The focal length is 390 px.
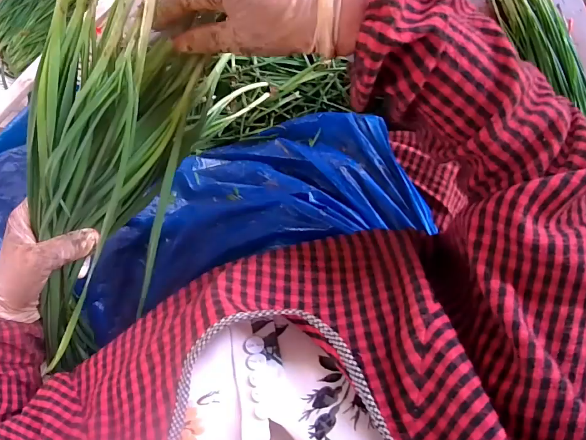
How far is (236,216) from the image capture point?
0.393 metres

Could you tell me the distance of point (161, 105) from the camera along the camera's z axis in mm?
262

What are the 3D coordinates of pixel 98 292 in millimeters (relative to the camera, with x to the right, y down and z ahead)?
(-212, 86, 385)

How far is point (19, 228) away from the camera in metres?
0.261

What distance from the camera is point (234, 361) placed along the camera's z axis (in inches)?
9.62

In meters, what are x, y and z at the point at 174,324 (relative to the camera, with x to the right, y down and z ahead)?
(-0.078, 0.074, 0.251)

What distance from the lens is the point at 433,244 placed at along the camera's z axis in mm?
311

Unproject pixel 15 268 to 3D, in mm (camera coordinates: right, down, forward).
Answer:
(-218, 45, 248)

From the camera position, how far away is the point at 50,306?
0.936ft

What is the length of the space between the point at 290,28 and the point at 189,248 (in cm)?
26.6

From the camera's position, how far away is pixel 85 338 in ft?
1.219

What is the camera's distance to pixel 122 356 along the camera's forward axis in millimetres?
258

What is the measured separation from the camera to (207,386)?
0.765ft
